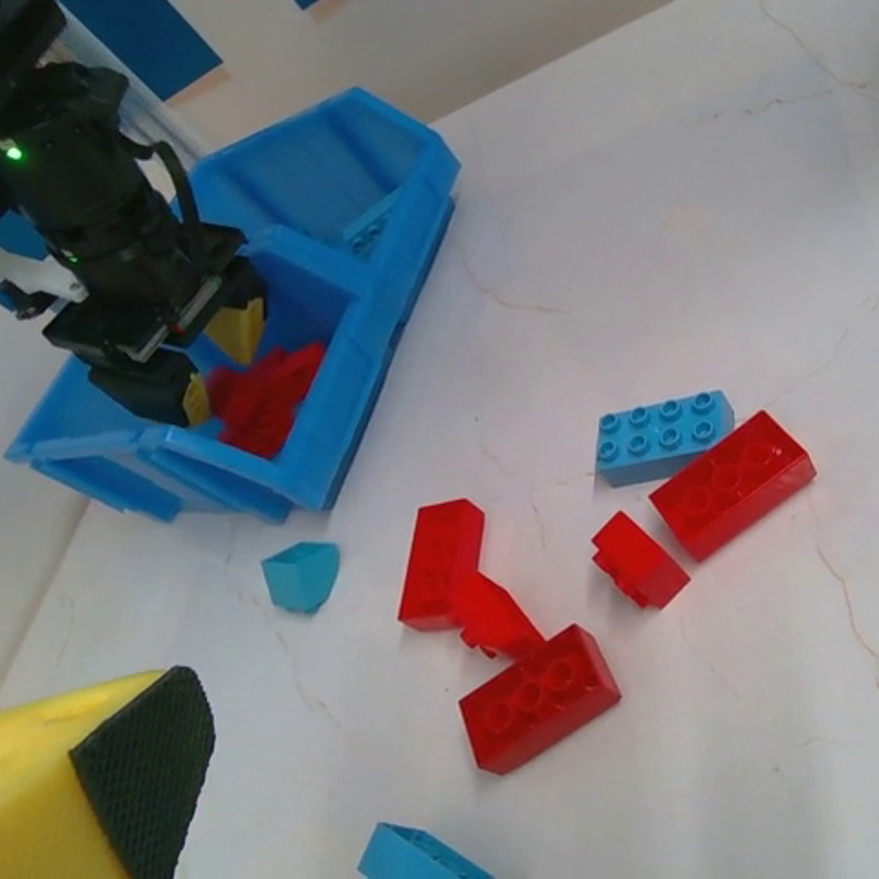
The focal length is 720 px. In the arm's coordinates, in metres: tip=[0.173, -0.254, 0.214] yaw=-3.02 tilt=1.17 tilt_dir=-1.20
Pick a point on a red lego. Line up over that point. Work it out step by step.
Red lego: pixel (553, 691)
Where the gripper would land: (869, 871)
Gap right in the image ≈ -0.103 m
Gap up in the image ≈ 0.068 m
Image right, in the arm's axes = (cos(yaw), sin(yaw)) = (cos(-3.02), sin(-3.02)) = (-0.993, -0.121)
Image up, in the arm's axes = (-sin(yaw), cos(yaw)) = (0.121, -0.993)
Move = gap right × image right + gap up × image up = -0.103 × (-0.993, -0.121) + 0.068 × (0.121, -0.993) = (0.111, -0.055) m
New position = tip + move = (0.173, -0.254) + (0.111, -0.055) = (0.284, -0.309) m
Distance to move = √(0.111² + (-0.055)²) = 0.124 m
Lined up already (within 0.02 m)? 0.124 ≥ 0.02, so no
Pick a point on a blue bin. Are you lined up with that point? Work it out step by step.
Blue bin: pixel (347, 293)
Where the gripper would land: (869, 871)
Gap right in the image ≈ -0.227 m
Gap up in the image ≈ 0.335 m
Image right, in the arm's axes = (cos(yaw), sin(yaw)) = (cos(-3.02), sin(-3.02)) = (-0.993, -0.121)
Image up, in the arm's axes = (-sin(yaw), cos(yaw)) = (0.121, -0.993)
Move = gap right × image right + gap up × image up = -0.227 × (-0.993, -0.121) + 0.335 × (0.121, -0.993) = (0.266, -0.305) m
New position = tip + move = (0.173, -0.254) + (0.266, -0.305) = (0.439, -0.559) m
Distance to move = √(0.266² + (-0.305)²) = 0.405 m
Lined up (within 0.02 m)? 0.405 ≥ 0.02, so no
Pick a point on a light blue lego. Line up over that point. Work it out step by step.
Light blue lego: pixel (647, 444)
Where the gripper would land: (869, 871)
Gap right in the image ≈ -0.050 m
Gap up in the image ≈ 0.175 m
Image right, in the arm's axes = (cos(yaw), sin(yaw)) = (cos(-3.02), sin(-3.02)) = (-0.993, -0.121)
Image up, in the arm's axes = (-sin(yaw), cos(yaw)) = (0.121, -0.993)
Move = gap right × image right + gap up × image up = -0.050 × (-0.993, -0.121) + 0.175 × (0.121, -0.993) = (0.071, -0.168) m
New position = tip + move = (0.173, -0.254) + (0.071, -0.168) = (0.244, -0.422) m
Distance to move = √(0.071² + (-0.168)²) = 0.182 m
Lined up already (within 0.02 m)? 0.182 ≥ 0.02, so no
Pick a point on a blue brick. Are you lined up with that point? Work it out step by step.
Blue brick: pixel (301, 575)
Where the gripper would land: (869, 871)
Gap right in the image ≈ -0.263 m
Gap up in the image ≈ 0.158 m
Image right, in the arm's axes = (cos(yaw), sin(yaw)) = (cos(-3.02), sin(-3.02)) = (-0.993, -0.121)
Image up, in the arm's axes = (-sin(yaw), cos(yaw)) = (0.121, -0.993)
Move = gap right × image right + gap up × image up = -0.263 × (-0.993, -0.121) + 0.158 × (0.121, -0.993) = (0.280, -0.125) m
New position = tip + move = (0.173, -0.254) + (0.280, -0.125) = (0.453, -0.379) m
Distance to move = √(0.280² + (-0.125)²) = 0.307 m
Lined up (within 0.02 m)? 0.307 ≥ 0.02, so no
